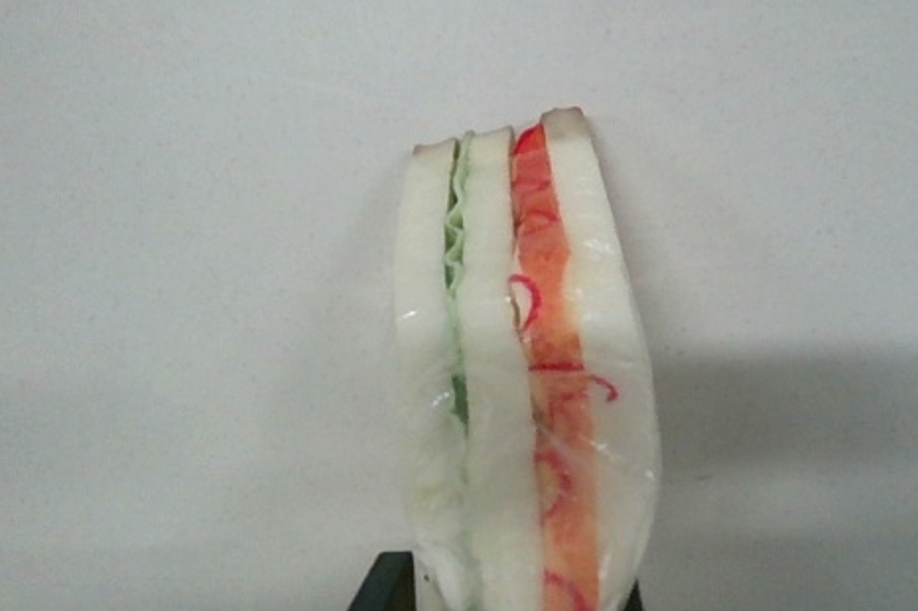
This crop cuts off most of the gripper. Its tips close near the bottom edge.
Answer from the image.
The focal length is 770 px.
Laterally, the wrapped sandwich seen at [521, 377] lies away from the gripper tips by 4 mm to the right.
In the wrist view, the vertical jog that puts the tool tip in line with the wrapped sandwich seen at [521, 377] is 50 mm up.
